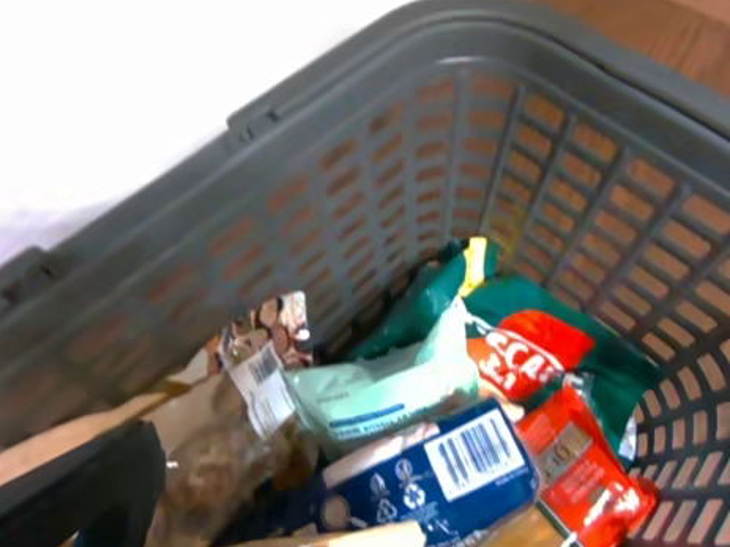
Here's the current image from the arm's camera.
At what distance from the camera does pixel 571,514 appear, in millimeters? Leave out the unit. 291
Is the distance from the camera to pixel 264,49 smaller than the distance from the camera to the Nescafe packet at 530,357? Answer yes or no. no
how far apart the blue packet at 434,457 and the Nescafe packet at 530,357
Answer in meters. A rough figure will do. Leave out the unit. 0.14
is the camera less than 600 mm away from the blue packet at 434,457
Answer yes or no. yes
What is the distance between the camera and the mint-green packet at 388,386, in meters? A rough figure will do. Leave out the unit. 0.29
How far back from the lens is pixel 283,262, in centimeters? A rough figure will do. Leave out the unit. 30
